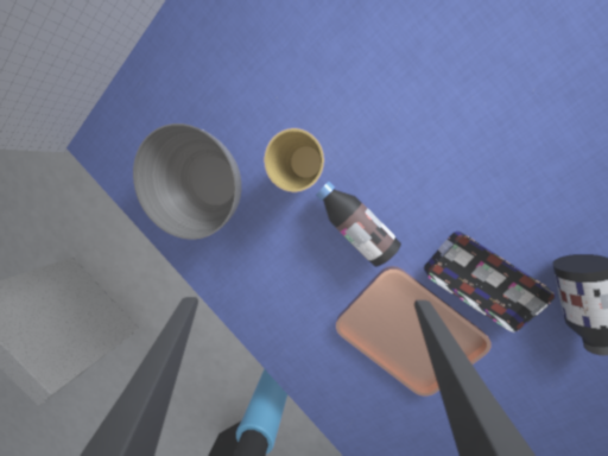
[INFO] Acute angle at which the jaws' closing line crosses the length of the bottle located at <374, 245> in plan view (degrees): 43
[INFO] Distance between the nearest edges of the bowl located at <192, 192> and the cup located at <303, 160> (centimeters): 5.0
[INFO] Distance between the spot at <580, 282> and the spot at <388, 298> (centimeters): 25.3
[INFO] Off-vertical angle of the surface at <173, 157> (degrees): 30
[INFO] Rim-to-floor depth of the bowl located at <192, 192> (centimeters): 8.5
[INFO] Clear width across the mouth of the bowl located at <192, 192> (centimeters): 16.5
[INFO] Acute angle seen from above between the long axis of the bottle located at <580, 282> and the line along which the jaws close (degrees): 67
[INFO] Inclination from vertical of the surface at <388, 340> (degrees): 90
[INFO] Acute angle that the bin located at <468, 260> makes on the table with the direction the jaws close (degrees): 30
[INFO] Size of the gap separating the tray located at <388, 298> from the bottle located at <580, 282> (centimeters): 10.5
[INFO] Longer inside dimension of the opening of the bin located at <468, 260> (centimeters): 16.3
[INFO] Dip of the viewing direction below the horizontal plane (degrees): 73
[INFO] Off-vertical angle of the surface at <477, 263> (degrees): 90
